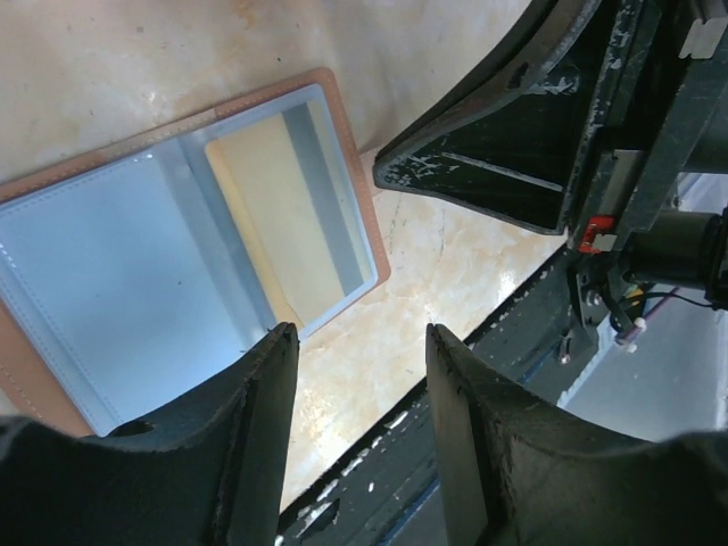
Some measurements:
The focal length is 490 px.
Is it the spot at pixel 534,289 or the spot at pixel 172,287 that's closer to the camera?
spot at pixel 172,287

Quick check: how far is the spot at pixel 378,486 from the spot at pixel 617,390 in cm? Just the number.
31.3

is the spot at pixel 612,341 closer than 70 cm to the camera
Write 1 for yes and 0 for no.
1

In terms of depth, which comes first from the camera: the spot at pixel 617,390 or the spot at pixel 232,25?
spot at pixel 232,25

How far does the camera sit from the spot at pixel 378,486 in cm? Just the number.
27.6

